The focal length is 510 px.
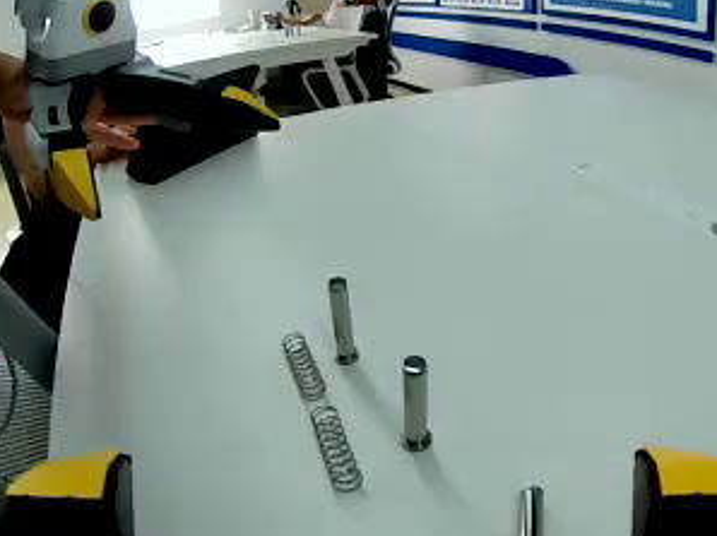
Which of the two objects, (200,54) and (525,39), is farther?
(525,39)

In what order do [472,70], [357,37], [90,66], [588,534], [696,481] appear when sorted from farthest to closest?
[472,70], [357,37], [90,66], [588,534], [696,481]

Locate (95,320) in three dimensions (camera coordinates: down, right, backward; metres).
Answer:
(0.047, -0.216, -0.378)

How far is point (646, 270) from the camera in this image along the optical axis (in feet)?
1.233

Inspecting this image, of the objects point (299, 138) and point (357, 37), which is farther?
point (357, 37)

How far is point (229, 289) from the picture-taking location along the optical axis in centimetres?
41.0

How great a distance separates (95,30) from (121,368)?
231 millimetres

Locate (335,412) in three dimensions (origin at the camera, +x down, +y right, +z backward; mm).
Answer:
(81, -13, -278)

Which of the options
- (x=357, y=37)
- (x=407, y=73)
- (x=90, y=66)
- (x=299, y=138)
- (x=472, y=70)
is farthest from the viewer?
(x=407, y=73)

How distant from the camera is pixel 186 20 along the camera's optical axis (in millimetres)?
4001

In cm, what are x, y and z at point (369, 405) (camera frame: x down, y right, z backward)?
(8.0, 0.6, -29.0)

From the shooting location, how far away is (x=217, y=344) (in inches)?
13.69

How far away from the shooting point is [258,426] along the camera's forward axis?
0.918 ft

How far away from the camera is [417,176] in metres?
0.586

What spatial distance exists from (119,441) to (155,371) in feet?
0.212

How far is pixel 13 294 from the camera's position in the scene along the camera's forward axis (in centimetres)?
34.5

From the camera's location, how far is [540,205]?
0.497 m

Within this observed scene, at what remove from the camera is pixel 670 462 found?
88 millimetres

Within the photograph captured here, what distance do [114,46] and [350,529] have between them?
32.3cm

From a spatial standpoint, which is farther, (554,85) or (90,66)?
(554,85)

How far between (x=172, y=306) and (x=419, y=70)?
4157 millimetres

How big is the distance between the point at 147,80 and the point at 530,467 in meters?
0.334

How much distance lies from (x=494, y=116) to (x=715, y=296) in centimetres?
54.2
